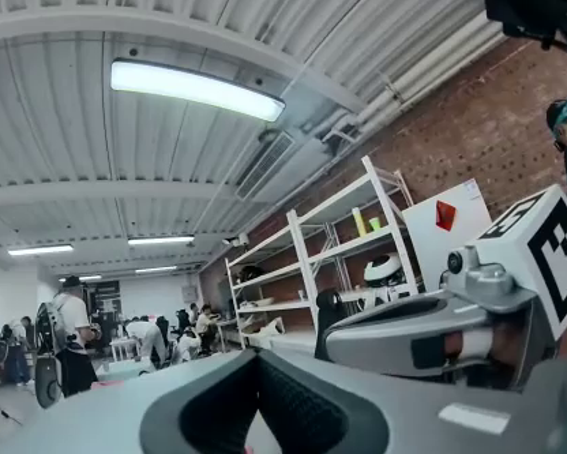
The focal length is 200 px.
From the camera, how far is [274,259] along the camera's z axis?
356.2 centimetres

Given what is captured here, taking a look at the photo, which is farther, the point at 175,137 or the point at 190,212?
the point at 190,212

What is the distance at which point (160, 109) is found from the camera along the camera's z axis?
1.553 metres

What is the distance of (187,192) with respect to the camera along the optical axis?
8.707 ft

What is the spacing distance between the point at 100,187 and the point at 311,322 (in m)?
3.434

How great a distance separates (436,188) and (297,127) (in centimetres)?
157.0

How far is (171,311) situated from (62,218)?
4.181 meters

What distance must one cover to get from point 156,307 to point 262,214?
14.616 feet

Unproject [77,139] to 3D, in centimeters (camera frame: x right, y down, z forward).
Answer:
(-195.8, -93.1, 135.7)

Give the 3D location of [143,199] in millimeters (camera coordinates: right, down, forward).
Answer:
(-2087, -458, 2683)

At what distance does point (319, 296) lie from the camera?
1644 mm

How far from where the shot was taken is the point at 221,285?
4507 millimetres

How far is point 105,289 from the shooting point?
454.8 cm

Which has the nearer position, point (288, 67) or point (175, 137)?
point (288, 67)

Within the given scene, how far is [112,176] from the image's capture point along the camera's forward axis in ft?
6.606

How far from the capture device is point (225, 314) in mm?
4694

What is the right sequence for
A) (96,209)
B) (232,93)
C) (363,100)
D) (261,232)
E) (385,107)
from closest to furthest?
(232,93) < (385,107) < (363,100) < (96,209) < (261,232)

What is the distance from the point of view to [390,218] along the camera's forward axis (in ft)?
4.670

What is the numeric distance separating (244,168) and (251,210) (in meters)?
1.424

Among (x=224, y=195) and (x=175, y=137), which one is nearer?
(x=175, y=137)

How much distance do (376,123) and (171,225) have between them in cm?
379.5

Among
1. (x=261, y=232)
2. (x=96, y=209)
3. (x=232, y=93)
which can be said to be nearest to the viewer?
(x=232, y=93)

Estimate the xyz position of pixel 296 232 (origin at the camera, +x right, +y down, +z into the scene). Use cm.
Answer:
(14.0, 5.8, 222.5)
